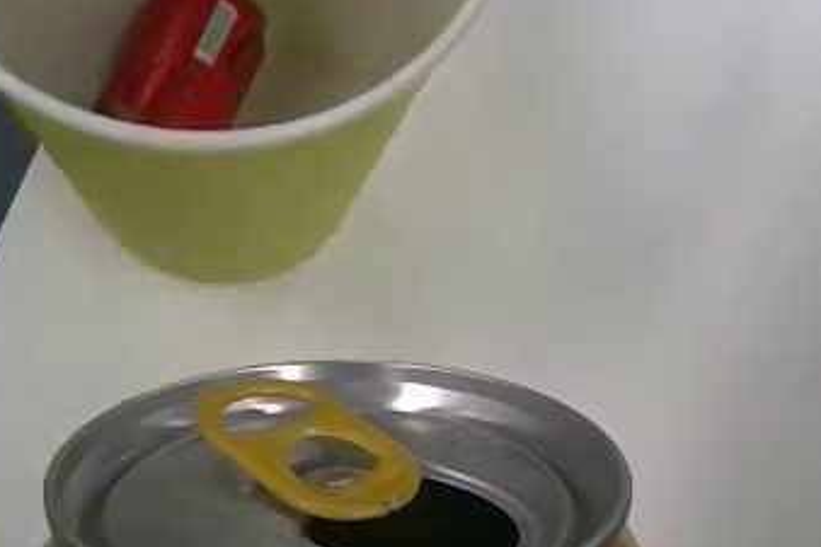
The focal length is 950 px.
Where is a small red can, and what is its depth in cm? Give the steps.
Location: (178, 47)
Edge pixels: (127, 30), (253, 81)
Apparent size = sqrt((253 - 127)^2 + (81 - 30)^2) = 136 px
Actual size ≈ 7.1 cm
Distance from the camera = focal length * actual size / apparent size = 950 * 7.1 / 136 = 49.6 cm
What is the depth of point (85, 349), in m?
0.51
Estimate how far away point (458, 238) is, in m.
0.54
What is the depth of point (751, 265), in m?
0.56
